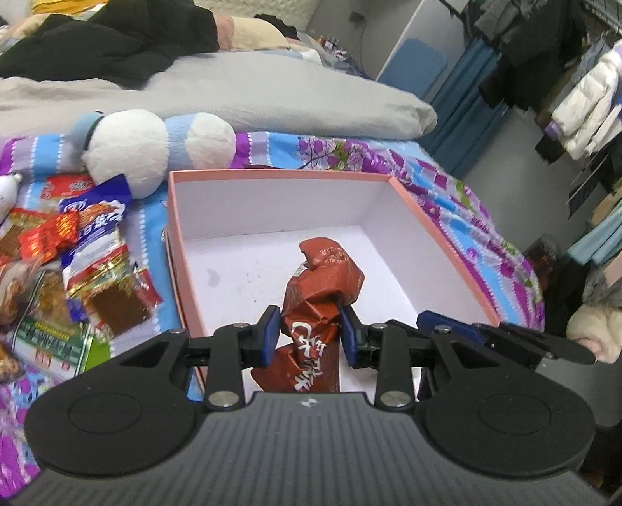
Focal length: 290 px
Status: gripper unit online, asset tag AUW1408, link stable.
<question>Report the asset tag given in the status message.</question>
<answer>The asset tag is AUW1408.</answer>
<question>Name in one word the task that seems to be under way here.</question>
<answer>Packing</answer>
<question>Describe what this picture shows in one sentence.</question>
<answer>A black gripper holds a crumpled reddish-brown packet over an open white box with a pink rim on a bed, with assorted snack packets to the left and clothes hanging at the right.</answer>
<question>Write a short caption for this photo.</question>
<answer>Gripper holding a snack packet over a box</answer>
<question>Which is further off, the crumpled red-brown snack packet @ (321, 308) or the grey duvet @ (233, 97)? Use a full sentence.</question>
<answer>In terms of distance to the camera, between the crumpled red-brown snack packet @ (321, 308) and the grey duvet @ (233, 97) the larger belongs to the grey duvet.</answer>
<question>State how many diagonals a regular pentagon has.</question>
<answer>Five diagonals</answer>
